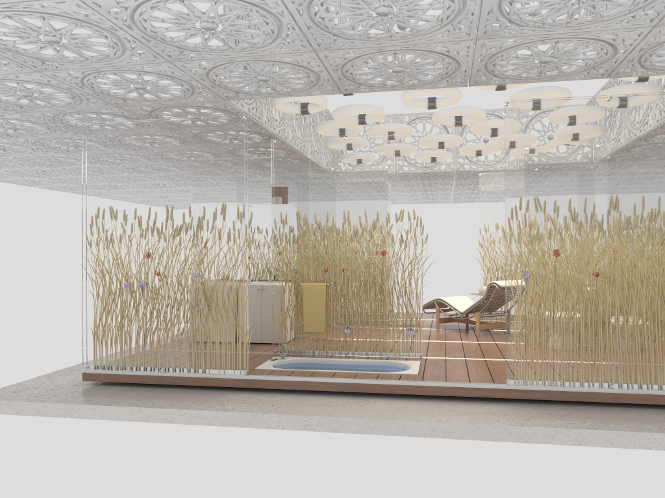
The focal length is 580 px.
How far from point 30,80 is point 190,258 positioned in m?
2.16

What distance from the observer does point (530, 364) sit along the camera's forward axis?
5213 millimetres

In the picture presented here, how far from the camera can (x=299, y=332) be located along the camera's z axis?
6908 millimetres

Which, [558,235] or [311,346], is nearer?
[558,235]

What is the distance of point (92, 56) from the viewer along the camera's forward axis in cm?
460

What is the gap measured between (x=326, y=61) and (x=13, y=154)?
660 centimetres

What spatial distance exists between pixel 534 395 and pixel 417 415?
116 centimetres

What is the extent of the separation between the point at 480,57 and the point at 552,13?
0.88 meters

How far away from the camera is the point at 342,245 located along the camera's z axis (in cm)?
681

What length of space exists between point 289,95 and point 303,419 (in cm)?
311

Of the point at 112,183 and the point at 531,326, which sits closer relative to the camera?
the point at 531,326

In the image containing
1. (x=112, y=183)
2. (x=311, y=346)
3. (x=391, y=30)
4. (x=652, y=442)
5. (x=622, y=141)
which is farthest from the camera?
(x=311, y=346)

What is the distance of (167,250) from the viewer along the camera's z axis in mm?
5887

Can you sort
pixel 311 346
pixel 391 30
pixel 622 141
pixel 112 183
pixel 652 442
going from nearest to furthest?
pixel 391 30, pixel 652 442, pixel 622 141, pixel 112 183, pixel 311 346

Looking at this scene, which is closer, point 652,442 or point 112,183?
point 652,442

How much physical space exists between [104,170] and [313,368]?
3.07 metres

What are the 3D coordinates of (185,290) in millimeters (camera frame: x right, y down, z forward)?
(-1494, 419, 5849)

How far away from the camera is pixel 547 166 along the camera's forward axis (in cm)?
519

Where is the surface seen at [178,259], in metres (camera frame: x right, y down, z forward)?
(-1.56, 0.11, 5.86)

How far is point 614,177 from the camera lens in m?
5.08

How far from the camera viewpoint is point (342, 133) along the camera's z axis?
28.7 ft

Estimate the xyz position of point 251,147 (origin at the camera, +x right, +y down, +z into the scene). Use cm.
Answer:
(-120, -151, 856)

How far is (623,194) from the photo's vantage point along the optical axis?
507 cm
